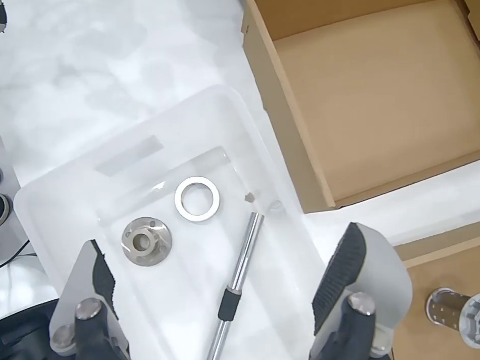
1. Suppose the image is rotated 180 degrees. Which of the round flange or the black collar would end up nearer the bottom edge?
the round flange
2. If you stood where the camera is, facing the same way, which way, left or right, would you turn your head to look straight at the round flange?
left
